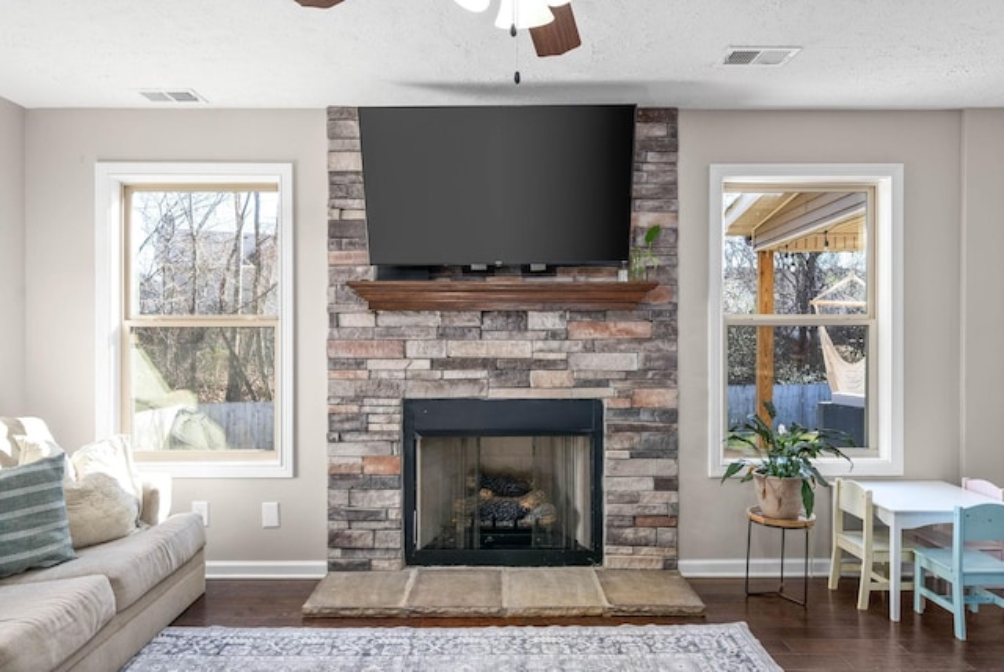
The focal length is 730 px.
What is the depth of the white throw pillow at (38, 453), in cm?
322.3
